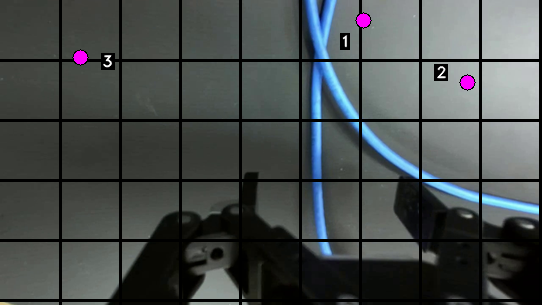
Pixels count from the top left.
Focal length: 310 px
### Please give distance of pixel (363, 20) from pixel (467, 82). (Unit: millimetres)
68

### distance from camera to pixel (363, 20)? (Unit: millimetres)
160

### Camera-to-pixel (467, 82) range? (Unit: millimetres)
171

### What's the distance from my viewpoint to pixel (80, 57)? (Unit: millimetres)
164

